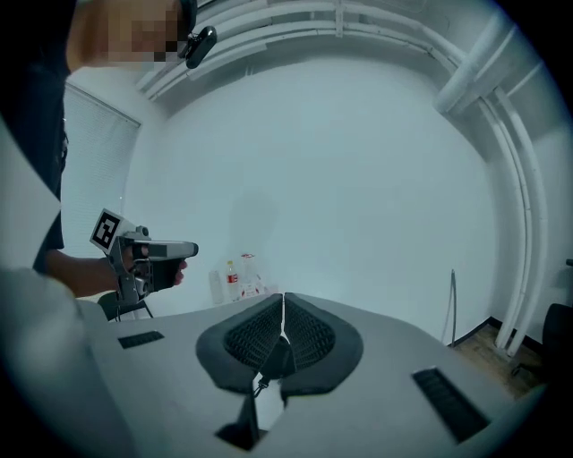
(1) Is the spot at x=238, y=137 farther from the camera than the spot at x=329, y=163, or is it the other way around?
Solution: the spot at x=238, y=137
(2) Camera distance of the spot at x=213, y=271, in inches?
Solution: roughly 29.6 inches
(3) Distance, the spot at x=247, y=259 to the spot at x=232, y=270, in inches?
Solution: roughly 7.0 inches
(4) is the camera less than 40 inches away from the spot at x=404, y=207
Write 1 for yes and 0 for no.
Solution: 1
(5) From this vantage point, how far off is the spot at x=232, y=270, in inches?
Solution: roughly 30.6 inches
